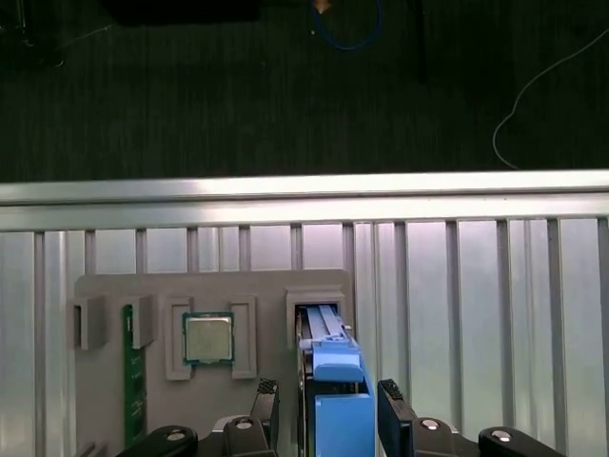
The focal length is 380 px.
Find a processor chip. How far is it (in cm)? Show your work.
Location: (207, 330)
Endpoints: (207, 312), (208, 363)
Size in the image = √((208 - 207)² + (363 - 312)²) = 51 px
Real size ≈ 3.6 cm
Distance = focal length × real size / size in the image = 380 × 3.6 / 51 = 26.8 cm
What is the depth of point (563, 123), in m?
1.119
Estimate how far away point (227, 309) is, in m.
0.273
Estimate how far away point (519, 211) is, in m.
0.289
